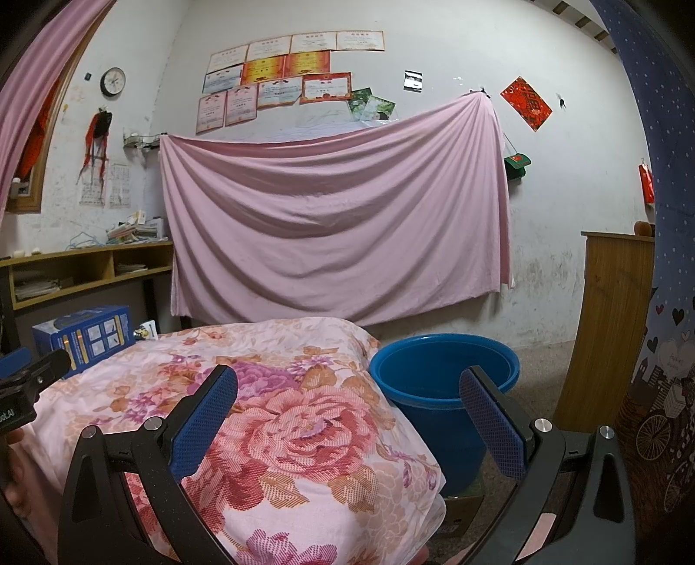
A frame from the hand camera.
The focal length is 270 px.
spatial distance the surface at (311, 333) to the surface at (354, 273): 0.81 m.
the surface at (354, 273) depth value: 1.25 m.
more distant: the surface at (342, 260) or the surface at (169, 482): The surface at (342, 260).
measured distance the surface at (312, 287) to the surface at (169, 482): 1.22 m.
the surface at (342, 260) to the surface at (152, 216) dist: 1.19 m.
depth margin the surface at (312, 287) over the surface at (311, 333): 0.78 m.
the surface at (282, 125) distance to camera: 1.19 m.
